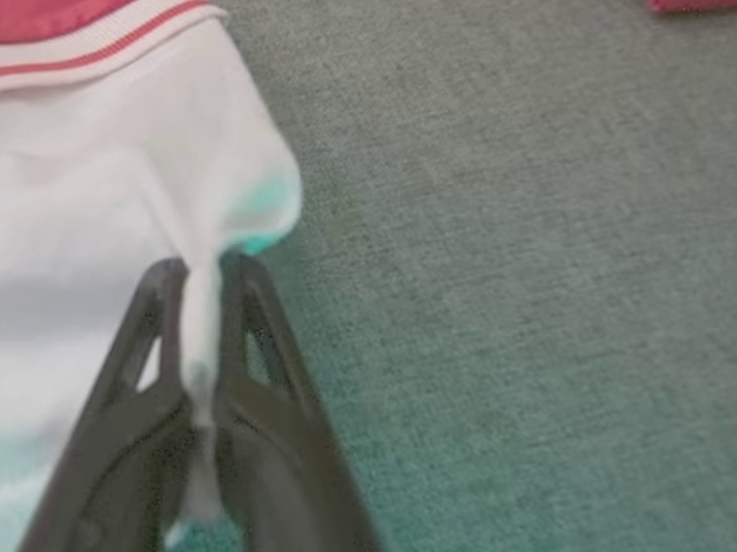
Q: Please report the distance between the lens and point (709, 91). Roughly is fine. Answer in a sentence.
A: From where the picture was taken, point (709, 91) is about 0.19 m away.
Q: What's the range from the camera to point (29, 102)? Roughly is fine. Tell me briefly.
A: Looking through the camera, point (29, 102) is about 0.14 m away.
Q: What is the distance between the camera and point (314, 230)? Roughly is fine. Tell me briefly.
A: The depth at point (314, 230) is 0.16 m.
